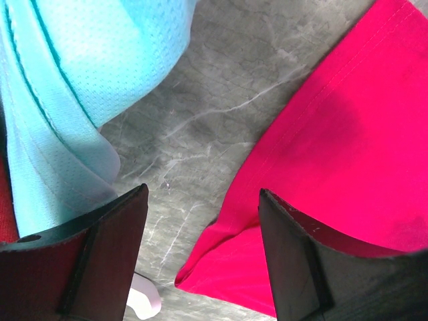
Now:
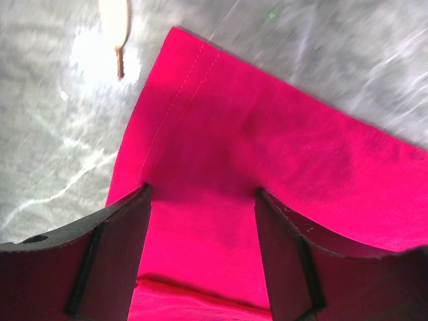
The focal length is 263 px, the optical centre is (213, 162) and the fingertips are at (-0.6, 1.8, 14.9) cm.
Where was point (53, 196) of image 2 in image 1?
[234, 107]
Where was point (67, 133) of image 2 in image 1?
[285, 44]
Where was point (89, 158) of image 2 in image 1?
[290, 71]
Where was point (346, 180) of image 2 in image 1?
out of view
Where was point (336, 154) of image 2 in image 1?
out of view
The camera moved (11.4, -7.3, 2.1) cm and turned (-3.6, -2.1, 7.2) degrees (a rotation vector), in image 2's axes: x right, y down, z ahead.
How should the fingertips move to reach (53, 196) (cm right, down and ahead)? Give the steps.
Match in image 1: (234, 107)
Lens distortion: small
Without the rotation = (234, 107) rotated by (3.6, 2.1, -7.2) degrees = (236, 86)
Shift in x = 236 - 53 = 183 px
Pixels from centre = 236 - 213 = 23 px
Depth = (focal length * move right - pixels from centre * move ahead) / shift = (263 * 11.4 - 23 * 2.1) / 183 = (2998.2 - 48.3) / 183 = 2949.9 / 183 = 16.1 cm
Right of the camera: about -9.9 cm
Down from the camera: about 2.2 cm
Offset = (right, down, depth) - fingertips = (-9.9, 2.2, 16.1) - (-0.6, 1.8, 14.9) = (-9.3, 0.4, 1.2) cm
Between the fingers? no
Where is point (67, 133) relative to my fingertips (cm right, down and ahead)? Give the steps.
Match in image 1: (285, 44)
Lens distortion: small
Without the rotation = (285, 44) rotated by (3.6, 2.1, -7.2) degrees = (281, 13)
Shift in x = 281 - 67 = 214 px
Pixels from centre = 281 - 213 = 68 px
Depth = (focal length * move right - pixels from centre * move ahead) / shift = (263 * 11.4 - 68 * 2.1) / 214 = (2998.2 - 142.8) / 214 = 2855.4 / 214 = 13.3 cm
Right of the camera = (x - centre x) * depth / focal length = (67 - 213) * 13.3 / 263 = -7.4 cm
Down from the camera = (y - centre y) * depth / focal length = (133 - 162) * 13.3 / 263 = -1.5 cm
Offset = (right, down, depth) - fingertips = (-7.4, -1.5, 13.3) - (-0.6, 1.8, 14.9) = (-6.8, -3.3, -1.6) cm
Between the fingers? no
